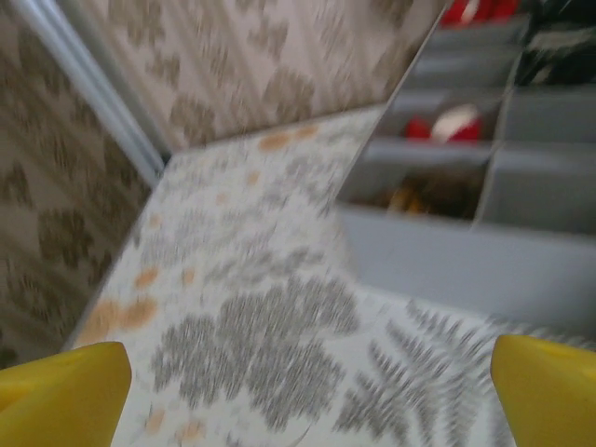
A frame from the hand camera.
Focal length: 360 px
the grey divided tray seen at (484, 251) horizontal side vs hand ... right
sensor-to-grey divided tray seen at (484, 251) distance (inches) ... 7.0
